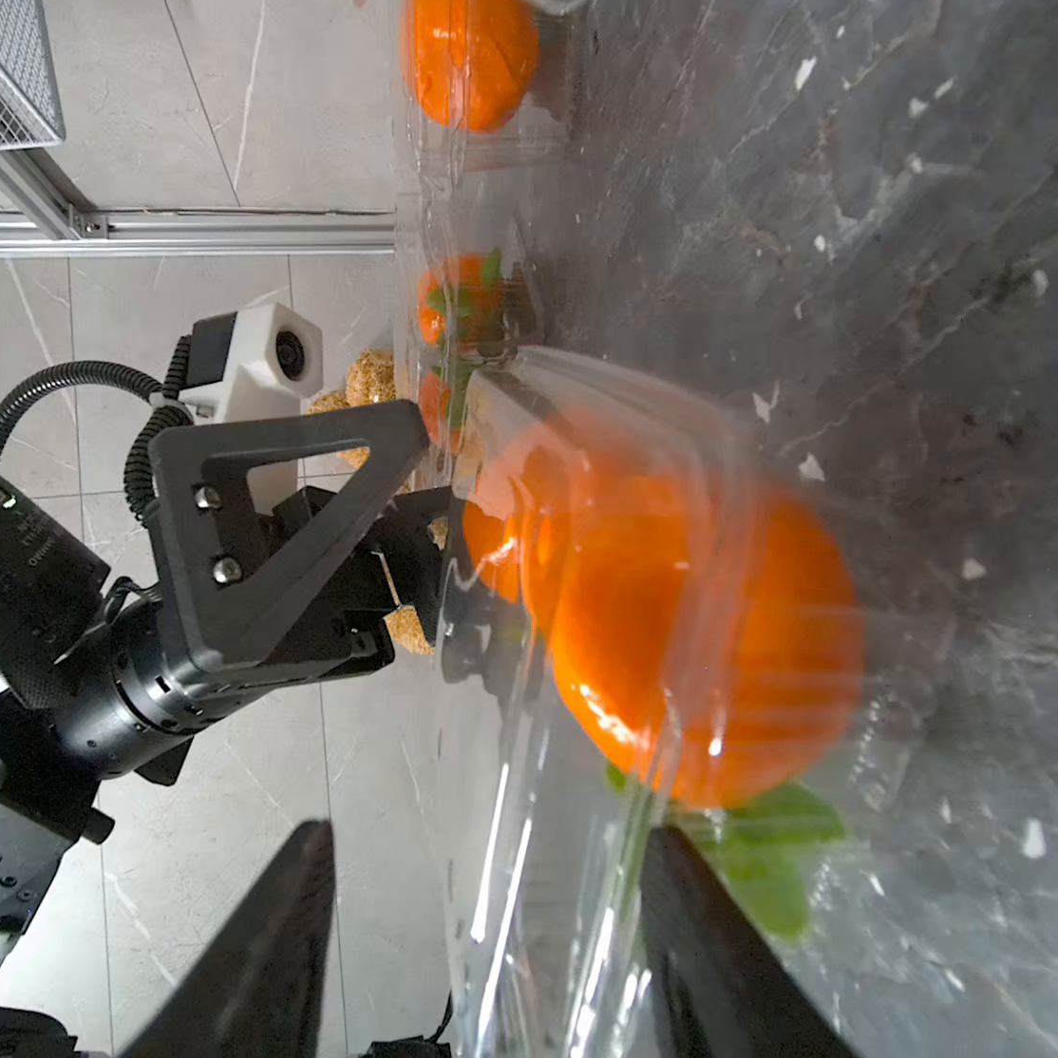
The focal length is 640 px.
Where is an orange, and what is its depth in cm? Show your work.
Pixel: (473, 34)
Endpoints: (405, 23), (527, 86)
Size in the image = √((527 - 405)² + (86 - 23)²) = 137 px
Real size ≈ 5.6 cm
Distance from the camera = focal length · real size / size in the image = 640 · 5.6 / 137 = 26.2 cm
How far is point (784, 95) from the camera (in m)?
0.160
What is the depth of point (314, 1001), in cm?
7.2
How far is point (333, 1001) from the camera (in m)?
0.751
